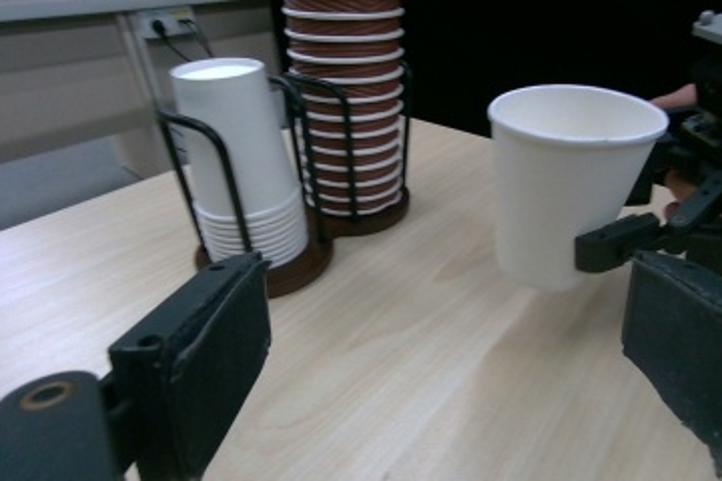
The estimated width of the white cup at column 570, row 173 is 6.9 centimeters.
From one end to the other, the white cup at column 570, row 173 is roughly 10.5 centimeters.
